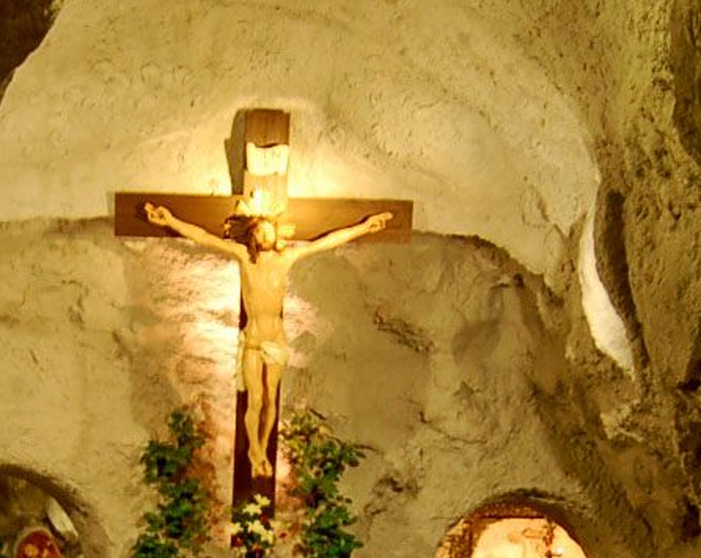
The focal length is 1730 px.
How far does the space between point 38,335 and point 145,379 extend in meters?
0.90

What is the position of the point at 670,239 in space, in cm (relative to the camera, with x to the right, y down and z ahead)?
(185, -23, 1003)

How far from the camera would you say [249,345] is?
12.9 m

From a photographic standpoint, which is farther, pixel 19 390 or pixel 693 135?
pixel 19 390

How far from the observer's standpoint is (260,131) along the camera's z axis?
43.6ft

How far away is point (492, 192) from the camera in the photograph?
1372cm

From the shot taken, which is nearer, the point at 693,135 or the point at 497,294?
the point at 693,135

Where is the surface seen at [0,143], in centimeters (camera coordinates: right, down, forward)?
(-263, -102, 1298)

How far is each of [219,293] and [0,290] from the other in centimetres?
172

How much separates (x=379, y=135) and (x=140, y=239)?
6.82 ft

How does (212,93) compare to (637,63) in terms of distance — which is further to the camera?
(212,93)

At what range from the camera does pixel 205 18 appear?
43.5 feet

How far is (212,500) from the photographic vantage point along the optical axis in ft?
44.3

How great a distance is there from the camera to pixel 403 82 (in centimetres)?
1367

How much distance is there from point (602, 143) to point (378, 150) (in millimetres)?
3346

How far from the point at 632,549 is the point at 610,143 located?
182 inches

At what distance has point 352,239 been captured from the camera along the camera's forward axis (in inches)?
517

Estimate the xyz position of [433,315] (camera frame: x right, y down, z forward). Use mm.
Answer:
(666, 292, 13979)

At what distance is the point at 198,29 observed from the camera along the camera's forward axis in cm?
1329

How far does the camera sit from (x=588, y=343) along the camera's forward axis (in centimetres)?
1263

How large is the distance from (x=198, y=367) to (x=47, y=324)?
1226 millimetres
